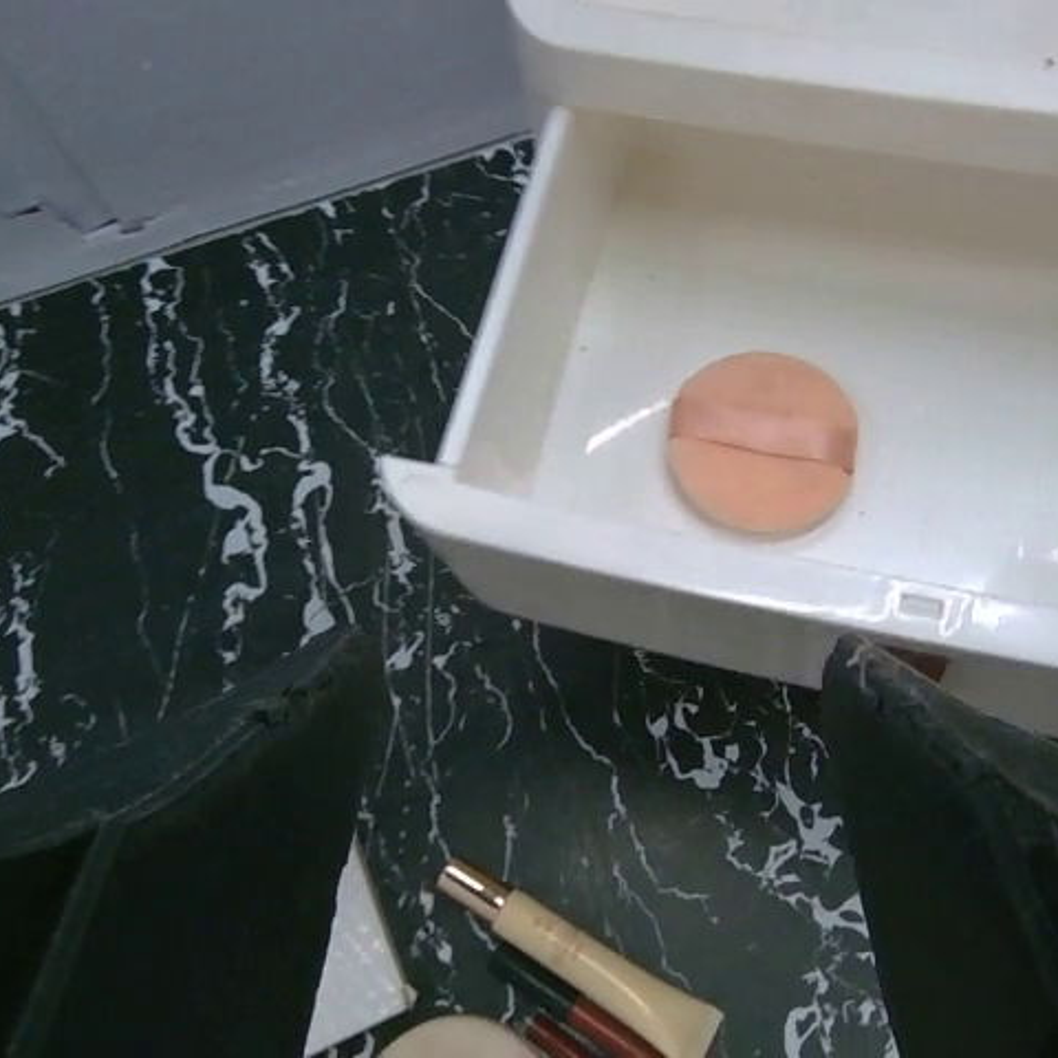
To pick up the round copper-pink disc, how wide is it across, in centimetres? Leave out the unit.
5.4
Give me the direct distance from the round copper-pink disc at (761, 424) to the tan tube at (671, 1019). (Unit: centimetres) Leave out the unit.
24.0
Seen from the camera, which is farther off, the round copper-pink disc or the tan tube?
tan tube
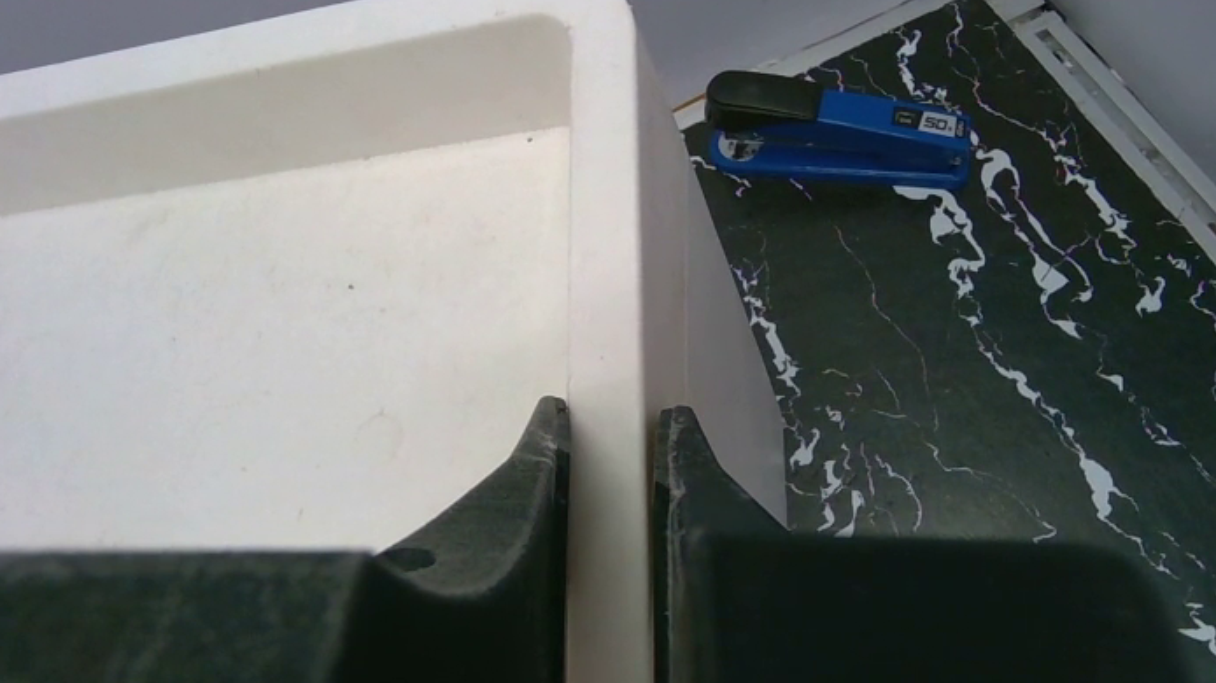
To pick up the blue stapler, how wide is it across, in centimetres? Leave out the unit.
4.8
